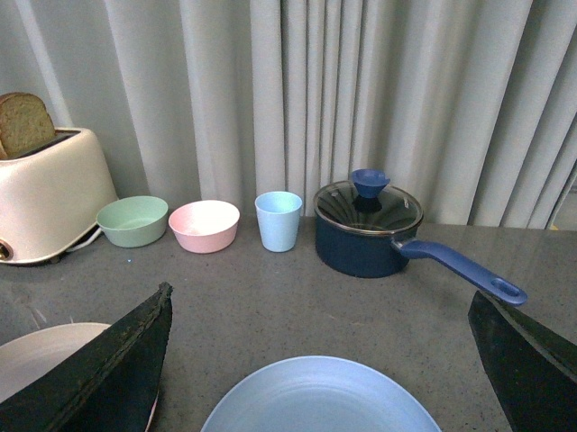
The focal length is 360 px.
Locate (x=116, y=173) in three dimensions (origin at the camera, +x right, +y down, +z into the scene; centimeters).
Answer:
(-34.7, -9.5, 72.0)

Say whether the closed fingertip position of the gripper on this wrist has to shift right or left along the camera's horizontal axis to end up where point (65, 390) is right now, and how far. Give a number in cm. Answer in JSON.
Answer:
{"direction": "left", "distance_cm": 4.8}

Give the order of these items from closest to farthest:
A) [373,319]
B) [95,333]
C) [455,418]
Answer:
[455,418], [95,333], [373,319]

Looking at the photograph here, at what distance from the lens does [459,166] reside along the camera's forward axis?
0.64 metres

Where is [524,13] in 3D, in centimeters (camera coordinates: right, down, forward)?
(32.3, -28.4, 48.8)

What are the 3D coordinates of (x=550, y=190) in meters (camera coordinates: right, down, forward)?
(0.466, -0.054, 0.634)

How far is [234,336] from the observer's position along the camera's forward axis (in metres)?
0.44

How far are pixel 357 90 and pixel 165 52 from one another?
12.77 inches

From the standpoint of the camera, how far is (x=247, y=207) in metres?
0.73

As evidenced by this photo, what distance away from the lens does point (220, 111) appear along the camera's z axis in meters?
0.61

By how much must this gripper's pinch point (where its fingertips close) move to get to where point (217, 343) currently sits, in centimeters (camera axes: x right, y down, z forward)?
(-9.4, 12.7, 33.4)

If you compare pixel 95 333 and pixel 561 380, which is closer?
pixel 561 380

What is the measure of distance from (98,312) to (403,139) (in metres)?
0.54

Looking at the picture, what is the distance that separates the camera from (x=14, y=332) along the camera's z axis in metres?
0.45

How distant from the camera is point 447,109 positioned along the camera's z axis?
611 millimetres

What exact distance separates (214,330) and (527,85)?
58.2 cm

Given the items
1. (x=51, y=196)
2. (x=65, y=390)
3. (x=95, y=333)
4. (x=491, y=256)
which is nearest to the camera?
(x=65, y=390)

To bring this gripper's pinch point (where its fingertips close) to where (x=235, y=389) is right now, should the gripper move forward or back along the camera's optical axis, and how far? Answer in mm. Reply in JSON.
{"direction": "forward", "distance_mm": 240}

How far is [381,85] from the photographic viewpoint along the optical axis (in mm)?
584

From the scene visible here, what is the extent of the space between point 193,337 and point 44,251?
0.962 feet

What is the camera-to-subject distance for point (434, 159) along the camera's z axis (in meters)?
0.66

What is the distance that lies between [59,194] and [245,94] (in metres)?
0.34

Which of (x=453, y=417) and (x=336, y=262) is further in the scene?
(x=336, y=262)

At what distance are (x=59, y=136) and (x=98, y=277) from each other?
257mm

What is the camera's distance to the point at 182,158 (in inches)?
27.43

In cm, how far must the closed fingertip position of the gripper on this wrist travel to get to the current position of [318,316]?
38.9
